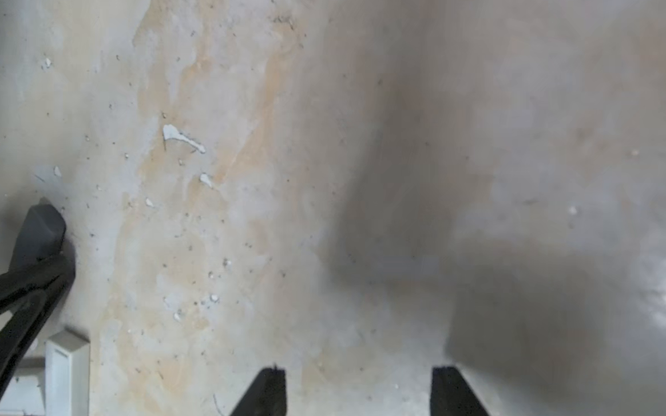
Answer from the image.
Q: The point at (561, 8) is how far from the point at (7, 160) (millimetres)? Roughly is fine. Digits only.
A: 228
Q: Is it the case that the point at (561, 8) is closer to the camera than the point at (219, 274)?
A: Yes.
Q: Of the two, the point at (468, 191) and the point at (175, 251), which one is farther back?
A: point at (175, 251)
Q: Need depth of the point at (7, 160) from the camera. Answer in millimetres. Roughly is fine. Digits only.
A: 182
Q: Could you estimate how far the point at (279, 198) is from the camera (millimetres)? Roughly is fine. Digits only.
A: 120
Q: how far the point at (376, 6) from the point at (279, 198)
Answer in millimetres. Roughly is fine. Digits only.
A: 59
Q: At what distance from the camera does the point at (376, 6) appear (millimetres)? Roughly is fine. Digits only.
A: 98
